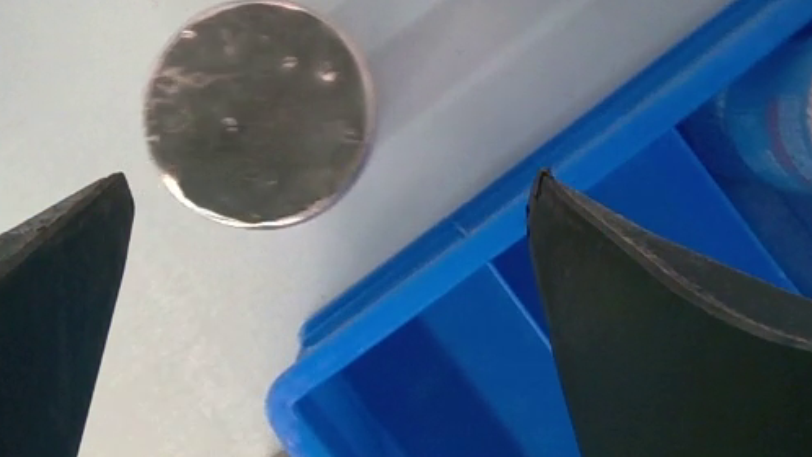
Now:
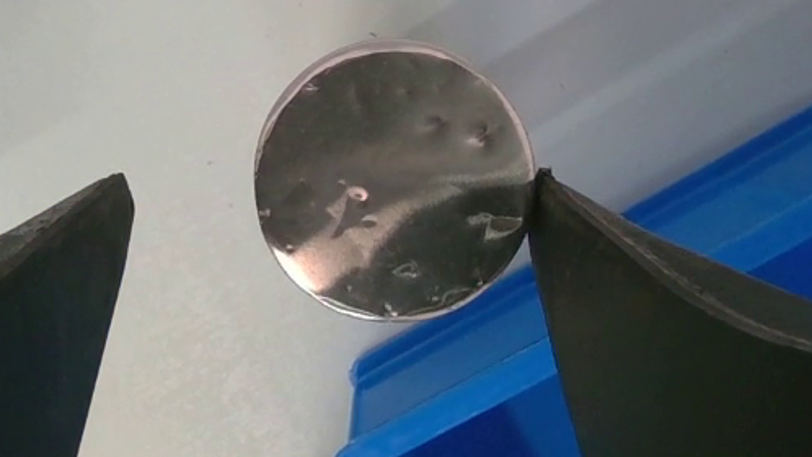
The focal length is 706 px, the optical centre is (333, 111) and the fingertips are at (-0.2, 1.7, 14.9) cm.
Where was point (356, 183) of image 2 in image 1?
[227, 115]
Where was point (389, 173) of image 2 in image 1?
[255, 105]
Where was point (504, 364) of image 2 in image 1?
[412, 279]
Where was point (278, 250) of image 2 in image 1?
[163, 173]
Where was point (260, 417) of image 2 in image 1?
[221, 390]
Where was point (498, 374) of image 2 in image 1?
[408, 290]
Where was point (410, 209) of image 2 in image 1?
[271, 131]
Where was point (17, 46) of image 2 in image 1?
out of view
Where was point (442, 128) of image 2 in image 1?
[299, 68]
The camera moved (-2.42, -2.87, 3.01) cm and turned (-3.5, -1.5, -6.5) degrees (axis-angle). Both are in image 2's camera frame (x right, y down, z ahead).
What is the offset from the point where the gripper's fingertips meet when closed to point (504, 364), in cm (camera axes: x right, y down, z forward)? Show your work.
In image 1: (412, 279)
Lens distortion: small
Corrected for the turn = (412, 279) rotated by (3.5, 1.5, 6.5) degrees = (413, 243)
Disparity in y = 243 − 364 = -121 px
Pixels from centre = 243 − 111 = 132 px
Depth = (focal length × move down − pixels from centre × move ahead) ÷ disparity = (706 × (-2.87) − 132 × 3.01) ÷ (-121) = (-2026.22 − 397.32) ÷ (-121) = -2423.54 ÷ (-121) = 20.0 cm
Right of the camera = (x − centre x) × depth ÷ focal length = (504 − 333) × 20.0 ÷ 706 = 4.8 cm
Down from the camera = (y − centre y) × depth ÷ focal length = (364 − 111) × 20.0 ÷ 706 = 7.2 cm
From the fingertips = (right, down, depth) − fingertips = (4.8, 7.2, 20.0) − (-0.2, 1.7, 14.9) = (5.0, 5.5, 5.1) cm
Between the fingers? no
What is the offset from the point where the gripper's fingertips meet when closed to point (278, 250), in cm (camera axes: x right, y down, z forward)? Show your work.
In image 1: (163, 173)
Lens distortion: small
Corrected for the turn = (163, 173) rotated by (3.5, 1.5, 6.5) degrees = (179, 111)
Disparity in y = 111 − 250 = -139 px
Pixels from centre = 111 − 111 = 0 px
Depth = (focal length × move down − pixels from centre × move ahead) ÷ disparity = (706 × (-2.87) − 0 × 3.01) ÷ (-139) = (-2026.22 − 0) ÷ (-139) = -2026.22 ÷ (-139) = 14.6 cm
Right of the camera = (x − centre x) × depth ÷ focal length = (278 − 333) × 14.6 ÷ 706 = -1.1 cm
Down from the camera = (y − centre y) × depth ÷ focal length = (250 − 111) × 14.6 ÷ 706 = 2.9 cm
From the fingertips = (right, down, depth) − fingertips = (-1.1, 2.9, 14.6) − (-0.2, 1.7, 14.9) = (-0.9, 1.2, -0.3) cm
Between the fingers? yes
